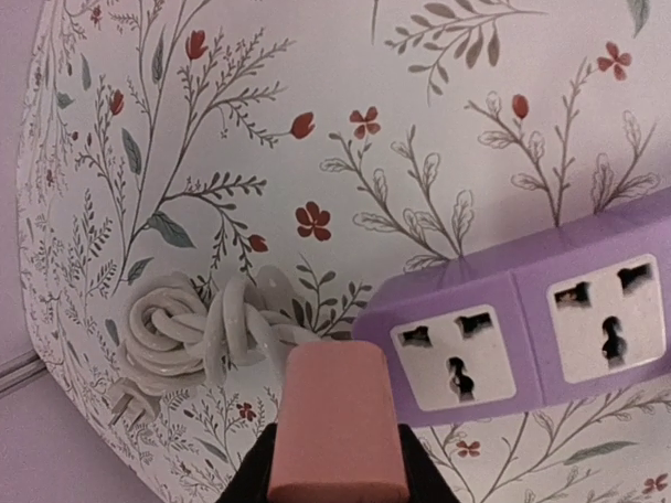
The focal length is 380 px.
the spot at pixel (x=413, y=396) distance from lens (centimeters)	11.8
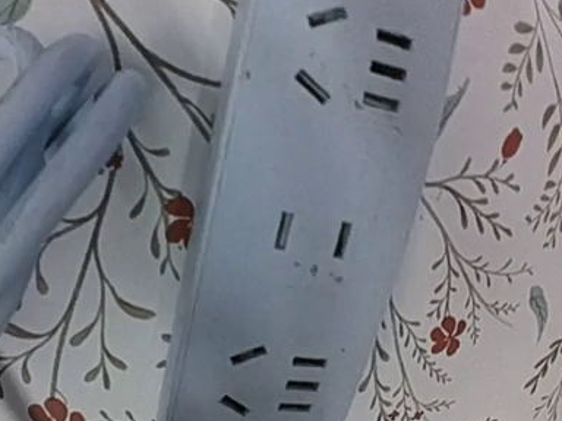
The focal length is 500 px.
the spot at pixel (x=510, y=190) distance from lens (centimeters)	14.2
